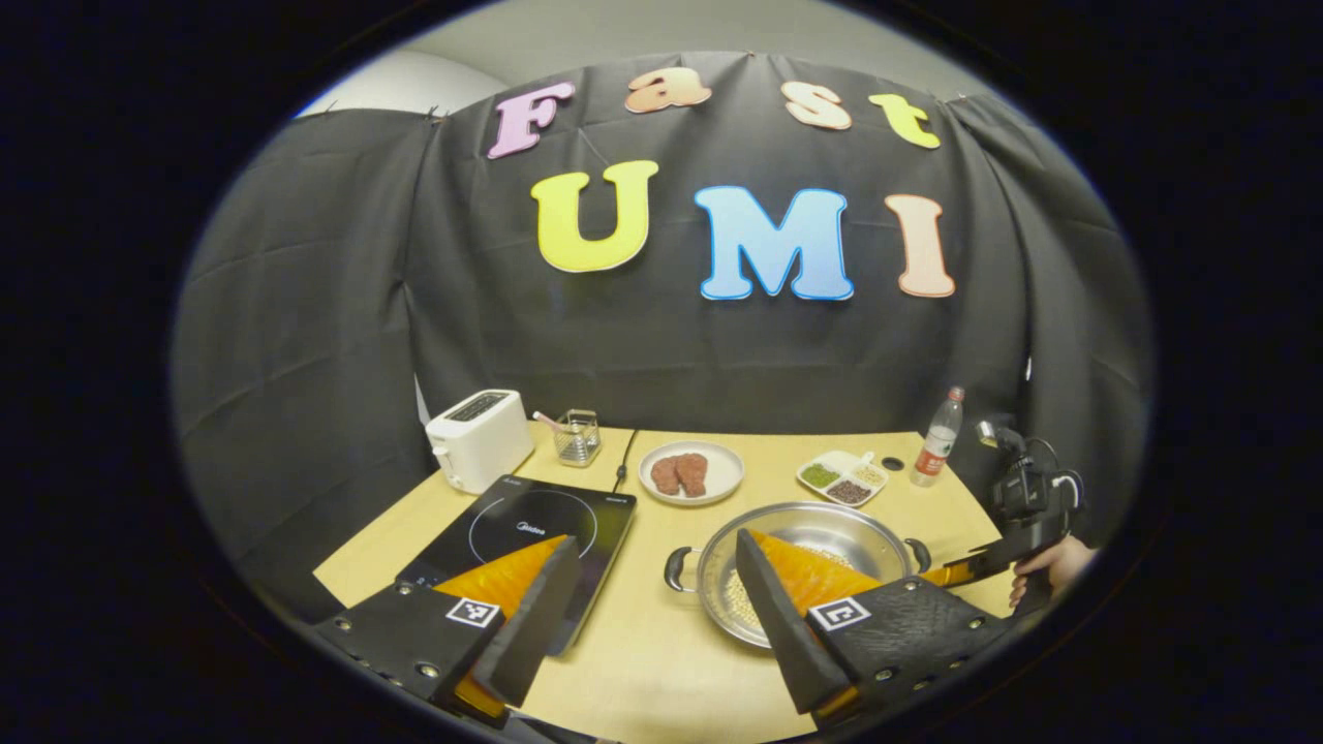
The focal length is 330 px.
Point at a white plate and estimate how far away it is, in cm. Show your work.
Location: (724, 478)
Edges: (638, 473), (743, 473)
Span in pixels = 743 − 638 = 105 px
Real span ≈ 21.9 cm
Depth = focal length × real span ÷ span in pixels = 330 × 21.9 ÷ 105 = 68.8 cm
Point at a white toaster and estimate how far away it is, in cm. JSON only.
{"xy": [480, 437], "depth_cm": 60.3}
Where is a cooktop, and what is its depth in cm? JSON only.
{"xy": [525, 509], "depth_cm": 50.8}
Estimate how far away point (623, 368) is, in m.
0.88
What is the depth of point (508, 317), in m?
0.90
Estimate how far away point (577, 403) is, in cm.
94.3
